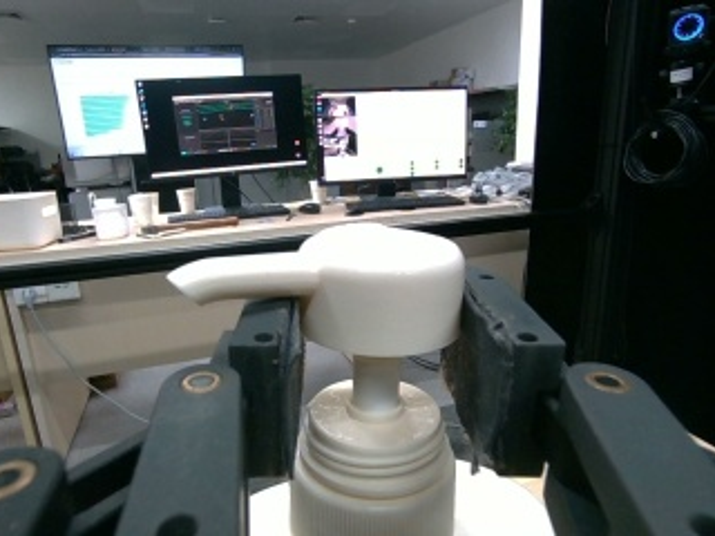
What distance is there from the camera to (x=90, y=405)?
1.835 metres

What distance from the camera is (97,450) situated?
1583 millimetres

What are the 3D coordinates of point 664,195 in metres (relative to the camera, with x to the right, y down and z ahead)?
(0.751, -0.178, 1.216)

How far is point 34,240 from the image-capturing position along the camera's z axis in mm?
1311

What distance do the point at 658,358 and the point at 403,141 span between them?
1.063 meters

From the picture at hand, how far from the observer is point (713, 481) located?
53mm

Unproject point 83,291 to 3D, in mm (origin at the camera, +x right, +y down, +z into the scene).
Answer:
(-797, 68, 1370)

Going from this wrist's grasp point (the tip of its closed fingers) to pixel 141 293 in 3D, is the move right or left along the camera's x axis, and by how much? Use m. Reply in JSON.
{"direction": "left", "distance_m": 0.651}

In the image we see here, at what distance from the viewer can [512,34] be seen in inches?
186.28

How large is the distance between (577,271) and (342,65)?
16.575 feet

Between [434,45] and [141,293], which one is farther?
[434,45]

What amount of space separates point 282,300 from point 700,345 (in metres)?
1.407

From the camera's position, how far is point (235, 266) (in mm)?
85

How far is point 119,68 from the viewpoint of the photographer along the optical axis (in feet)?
11.421

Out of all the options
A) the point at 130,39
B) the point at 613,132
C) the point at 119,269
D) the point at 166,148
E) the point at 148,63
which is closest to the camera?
the point at 119,269

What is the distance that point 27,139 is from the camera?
4.940 metres

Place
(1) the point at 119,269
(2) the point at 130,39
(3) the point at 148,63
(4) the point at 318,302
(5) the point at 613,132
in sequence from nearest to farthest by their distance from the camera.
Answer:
(4) the point at 318,302 < (1) the point at 119,269 < (5) the point at 613,132 < (3) the point at 148,63 < (2) the point at 130,39

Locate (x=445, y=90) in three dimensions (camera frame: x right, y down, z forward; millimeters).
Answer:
(320, -648, 1783)

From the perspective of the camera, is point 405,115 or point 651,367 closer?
point 651,367

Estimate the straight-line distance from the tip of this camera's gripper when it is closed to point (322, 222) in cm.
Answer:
143.0

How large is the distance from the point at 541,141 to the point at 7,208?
56.73 inches

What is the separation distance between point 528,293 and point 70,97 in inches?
140.15

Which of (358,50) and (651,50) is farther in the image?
(358,50)

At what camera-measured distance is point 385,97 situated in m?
1.743

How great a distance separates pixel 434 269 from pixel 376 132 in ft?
5.755

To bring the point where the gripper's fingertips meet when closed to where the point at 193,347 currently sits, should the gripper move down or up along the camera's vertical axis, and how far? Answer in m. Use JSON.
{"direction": "down", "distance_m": 0.244}

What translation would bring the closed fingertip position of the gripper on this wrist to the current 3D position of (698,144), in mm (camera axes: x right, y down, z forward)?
(740, -279, 975)
